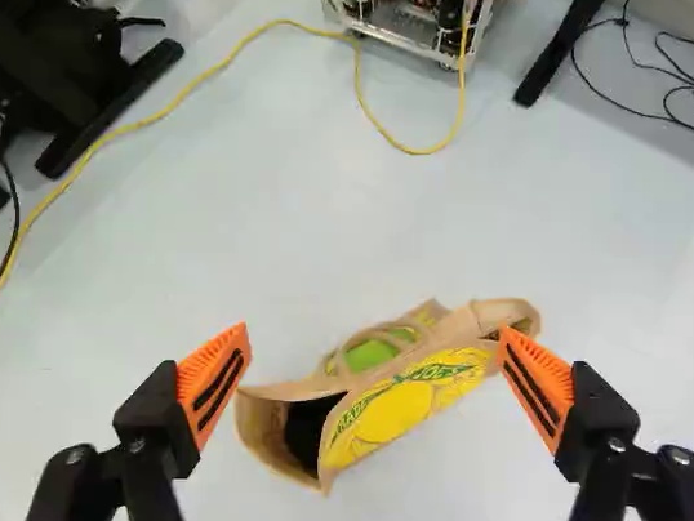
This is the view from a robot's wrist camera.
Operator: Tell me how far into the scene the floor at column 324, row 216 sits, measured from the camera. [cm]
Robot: I'd estimate 86.5 centimetres.
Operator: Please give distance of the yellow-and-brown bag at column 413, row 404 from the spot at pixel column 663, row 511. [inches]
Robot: I'd say 21.4 inches.
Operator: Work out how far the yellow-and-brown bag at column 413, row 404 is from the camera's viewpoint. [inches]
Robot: 23.3 inches.
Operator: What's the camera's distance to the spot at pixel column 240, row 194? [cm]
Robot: The spot at pixel column 240, row 194 sits about 91.4 centimetres away.
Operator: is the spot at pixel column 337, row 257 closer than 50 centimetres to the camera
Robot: No.
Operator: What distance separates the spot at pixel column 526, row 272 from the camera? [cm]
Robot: Roughly 75.6 centimetres from the viewpoint.
